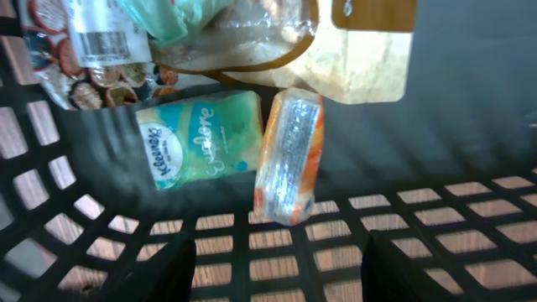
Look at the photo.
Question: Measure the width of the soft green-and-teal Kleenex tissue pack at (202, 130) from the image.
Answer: 5.0 centimeters

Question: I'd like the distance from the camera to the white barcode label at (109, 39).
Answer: 14.4 centimeters

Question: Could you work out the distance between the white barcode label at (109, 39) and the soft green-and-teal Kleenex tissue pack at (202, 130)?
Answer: 6.8 centimeters

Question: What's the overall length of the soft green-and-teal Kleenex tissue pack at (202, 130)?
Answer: 7.2 centimeters

